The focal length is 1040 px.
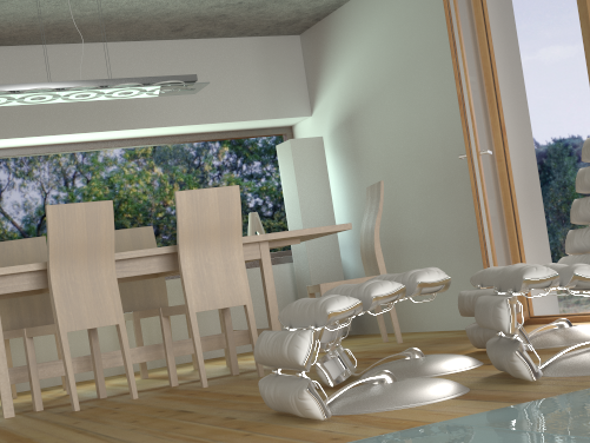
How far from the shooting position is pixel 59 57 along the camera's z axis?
7694mm

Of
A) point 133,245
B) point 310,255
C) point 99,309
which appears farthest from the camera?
point 310,255

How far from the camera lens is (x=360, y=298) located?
343 cm

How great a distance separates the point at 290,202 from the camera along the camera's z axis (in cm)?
802

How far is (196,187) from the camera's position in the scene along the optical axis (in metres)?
8.46

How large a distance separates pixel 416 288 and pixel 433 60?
365 centimetres

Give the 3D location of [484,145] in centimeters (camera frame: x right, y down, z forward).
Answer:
(107, -43, 592)

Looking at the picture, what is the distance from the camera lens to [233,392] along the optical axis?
4786 mm

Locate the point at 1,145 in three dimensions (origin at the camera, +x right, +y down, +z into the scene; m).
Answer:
(-2.14, -0.55, 7.70)

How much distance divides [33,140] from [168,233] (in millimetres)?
1301

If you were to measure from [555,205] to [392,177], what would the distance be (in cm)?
1317

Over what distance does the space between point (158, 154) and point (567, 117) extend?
1337cm

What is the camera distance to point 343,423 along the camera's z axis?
321cm

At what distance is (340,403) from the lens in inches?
137

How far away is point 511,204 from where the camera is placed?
6.42 metres

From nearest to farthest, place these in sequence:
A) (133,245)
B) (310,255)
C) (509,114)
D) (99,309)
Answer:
(99,309)
(509,114)
(133,245)
(310,255)

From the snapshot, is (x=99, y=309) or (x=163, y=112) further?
(x=163, y=112)

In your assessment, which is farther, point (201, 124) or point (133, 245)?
point (201, 124)

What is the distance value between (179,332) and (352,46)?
2.48 m

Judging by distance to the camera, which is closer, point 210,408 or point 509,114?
point 210,408

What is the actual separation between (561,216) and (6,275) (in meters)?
16.0

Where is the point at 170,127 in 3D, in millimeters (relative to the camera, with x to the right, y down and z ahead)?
(-952, -711, 8021)

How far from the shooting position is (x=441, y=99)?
676 centimetres
